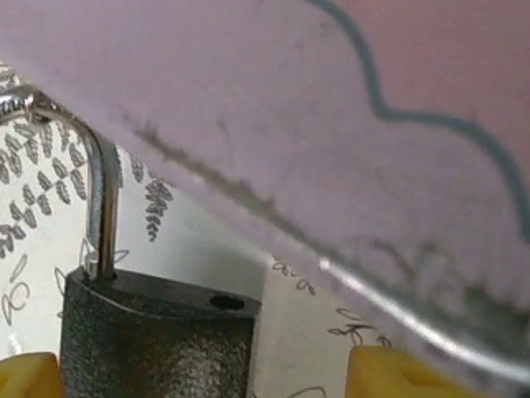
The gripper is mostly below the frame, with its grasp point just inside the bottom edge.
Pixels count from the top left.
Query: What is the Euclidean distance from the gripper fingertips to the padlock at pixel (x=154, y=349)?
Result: 9 millimeters
